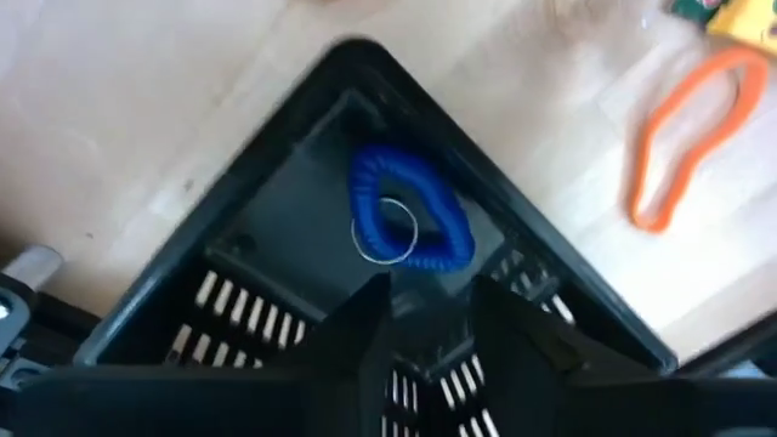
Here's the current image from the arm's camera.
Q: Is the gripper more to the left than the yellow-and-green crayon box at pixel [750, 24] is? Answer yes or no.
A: yes
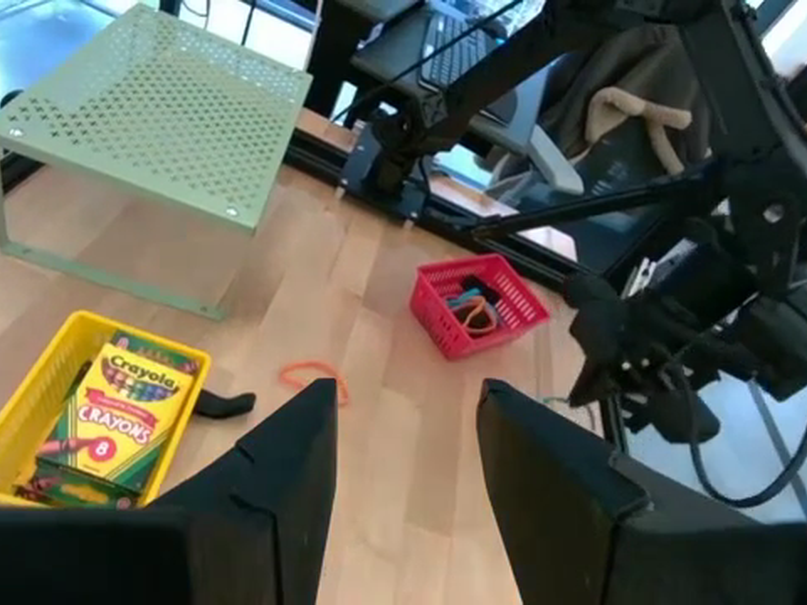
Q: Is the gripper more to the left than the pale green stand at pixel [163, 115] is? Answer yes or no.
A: no
